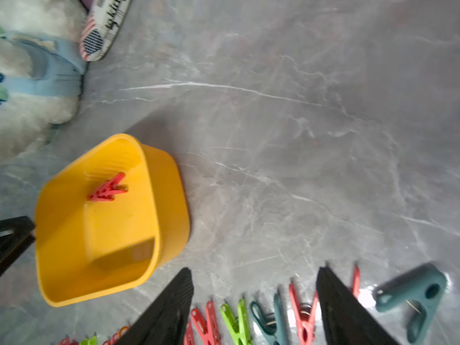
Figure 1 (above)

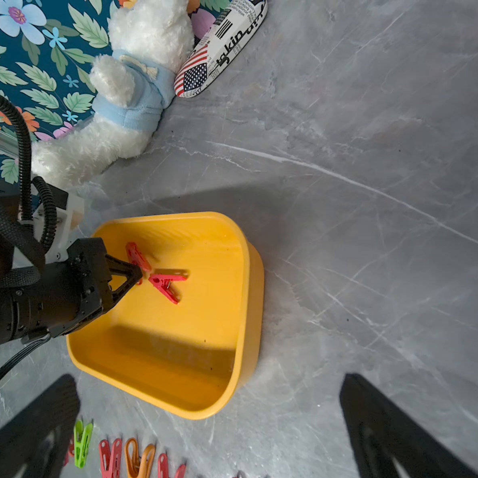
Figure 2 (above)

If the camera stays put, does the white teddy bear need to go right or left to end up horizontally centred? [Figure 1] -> Right.
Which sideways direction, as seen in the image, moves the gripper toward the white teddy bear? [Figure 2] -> Left.
